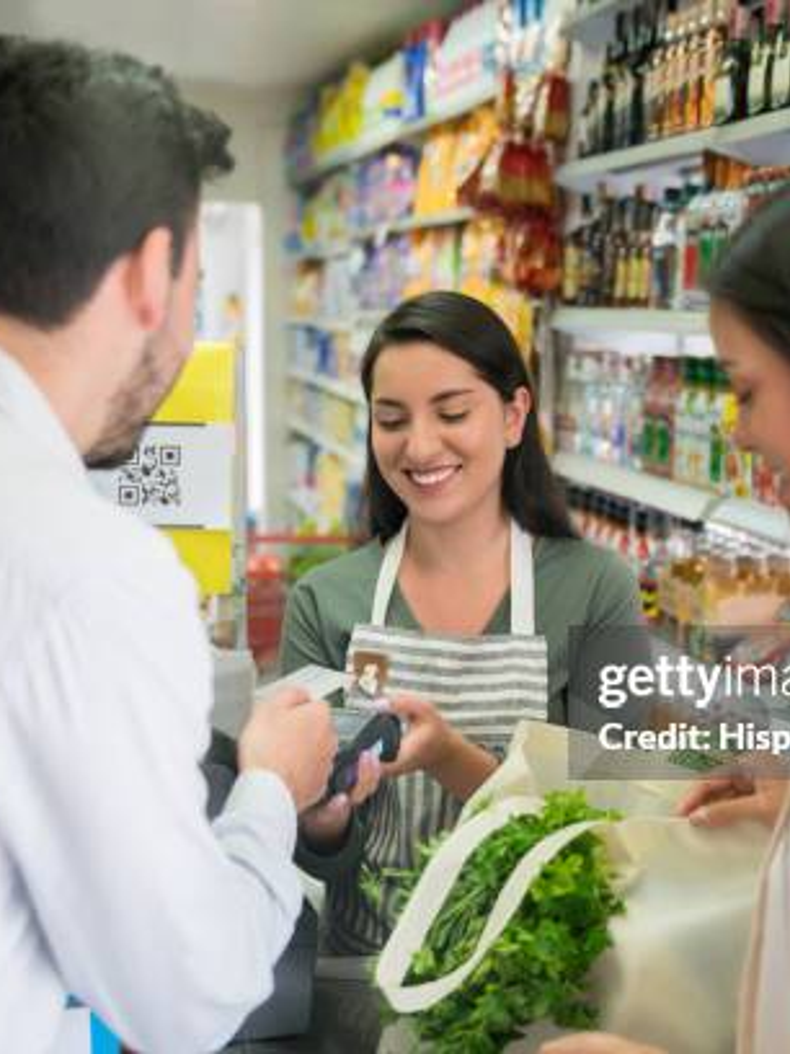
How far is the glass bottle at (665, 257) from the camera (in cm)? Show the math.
Edges: (667, 191), (660, 307)
Actual size ≈ 31.1 cm
Size in pixels = √((667 − 660)² + (307 − 191)²) = 116 px
Focal length ≈ 1420 px
Depth = focal length × actual size / size in pixels = 1420 × 31.1 / 116 = 380.7 cm
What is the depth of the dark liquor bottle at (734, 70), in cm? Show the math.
Edges: (740, 0), (727, 124)
Actual size ≈ 28.9 cm
Size in pixels = √((740 − 727)² + (124 − 0)²) = 125 px
Depth = focal length × actual size / size in pixels = 1420 × 28.9 / 125 = 328.3 cm
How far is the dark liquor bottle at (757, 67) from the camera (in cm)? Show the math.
Edges: (764, 6), (754, 115)
Actual size ≈ 24.5 cm
Size in pixels = √((764 − 754)² + (115 − 6)²) = 109 px
Depth = focal length × actual size / size in pixels = 1420 × 24.5 / 109 = 319.2 cm
